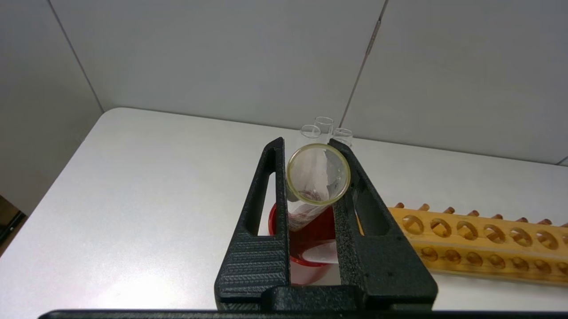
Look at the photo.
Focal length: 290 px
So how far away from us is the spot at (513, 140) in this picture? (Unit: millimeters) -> 466 mm
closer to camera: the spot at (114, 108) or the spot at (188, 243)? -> The spot at (188, 243)
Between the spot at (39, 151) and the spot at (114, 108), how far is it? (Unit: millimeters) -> 277 mm
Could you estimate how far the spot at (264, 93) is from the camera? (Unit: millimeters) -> 435 mm
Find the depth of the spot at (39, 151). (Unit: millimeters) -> 605 mm
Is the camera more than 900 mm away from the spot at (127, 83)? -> Nope
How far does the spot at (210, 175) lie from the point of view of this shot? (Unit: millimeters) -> 413 mm
